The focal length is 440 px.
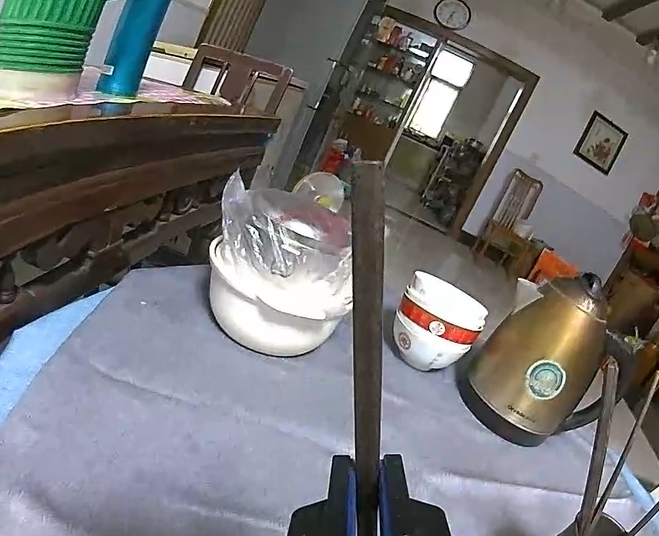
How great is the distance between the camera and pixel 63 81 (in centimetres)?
39.4

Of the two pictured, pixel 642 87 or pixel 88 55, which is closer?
pixel 88 55

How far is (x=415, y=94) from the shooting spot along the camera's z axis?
4.46 m

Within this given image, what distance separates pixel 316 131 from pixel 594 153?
3.11 metres

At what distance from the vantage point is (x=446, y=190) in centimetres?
496.4

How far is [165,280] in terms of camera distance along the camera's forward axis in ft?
1.80

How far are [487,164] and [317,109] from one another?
241.7 cm

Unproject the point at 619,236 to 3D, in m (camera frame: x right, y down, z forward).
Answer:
(3.290, -0.510, 4.304)

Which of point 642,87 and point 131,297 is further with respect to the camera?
point 642,87

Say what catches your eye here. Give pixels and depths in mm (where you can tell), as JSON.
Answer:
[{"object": "grey fleece-covered tabletop", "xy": [145, 472], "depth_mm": 291}, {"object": "long dark tapered chopstick", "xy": [366, 321]}]

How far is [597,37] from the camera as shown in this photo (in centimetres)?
356.4

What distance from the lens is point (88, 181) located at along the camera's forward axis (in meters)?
0.41

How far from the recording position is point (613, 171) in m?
4.13

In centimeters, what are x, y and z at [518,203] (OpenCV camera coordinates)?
(197.1, -74.7, 438.1)

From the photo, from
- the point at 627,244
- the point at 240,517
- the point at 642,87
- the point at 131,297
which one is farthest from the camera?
the point at 627,244

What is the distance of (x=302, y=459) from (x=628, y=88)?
5.22 m

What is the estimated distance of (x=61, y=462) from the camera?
26.4 cm

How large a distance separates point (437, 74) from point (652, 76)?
2.40 m
